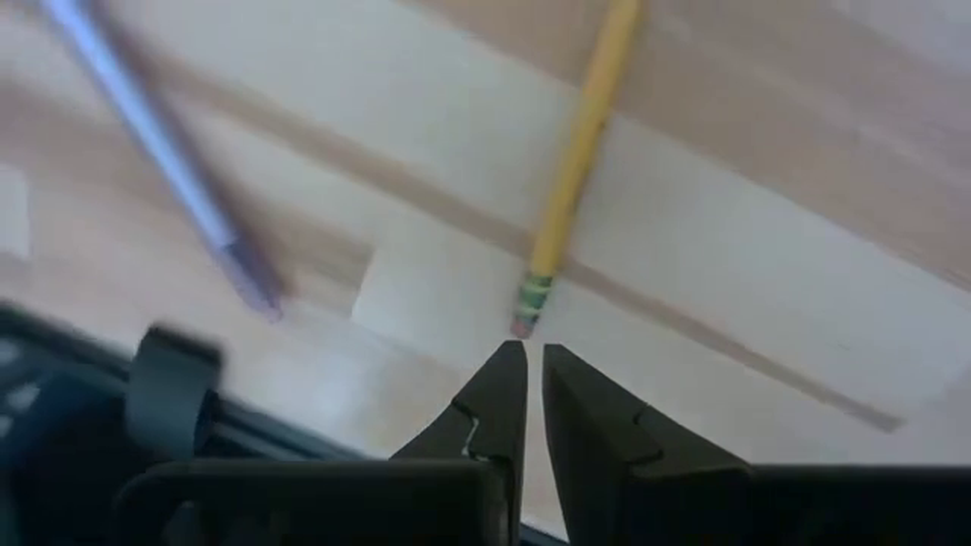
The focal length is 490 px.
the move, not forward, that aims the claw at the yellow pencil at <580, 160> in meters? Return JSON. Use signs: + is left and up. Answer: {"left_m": -0.011, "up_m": 0.041}
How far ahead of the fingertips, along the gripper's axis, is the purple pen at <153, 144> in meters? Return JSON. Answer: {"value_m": 0.037}
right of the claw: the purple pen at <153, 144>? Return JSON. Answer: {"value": false}
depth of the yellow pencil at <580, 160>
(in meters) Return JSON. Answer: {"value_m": 0.114}
